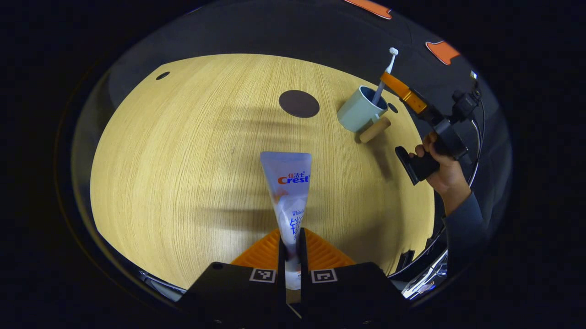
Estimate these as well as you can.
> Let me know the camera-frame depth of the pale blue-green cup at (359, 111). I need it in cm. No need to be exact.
The camera is 27 cm from the pale blue-green cup at (359, 111).
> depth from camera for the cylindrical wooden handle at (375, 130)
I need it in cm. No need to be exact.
It's 25 cm away.
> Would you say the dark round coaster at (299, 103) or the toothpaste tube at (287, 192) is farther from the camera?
I think the dark round coaster.
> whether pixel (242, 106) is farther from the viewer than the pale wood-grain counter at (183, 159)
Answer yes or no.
Yes
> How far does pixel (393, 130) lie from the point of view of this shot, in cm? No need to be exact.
Estimated at 39 cm.
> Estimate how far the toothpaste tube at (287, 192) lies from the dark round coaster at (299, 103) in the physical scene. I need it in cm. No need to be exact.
29 cm
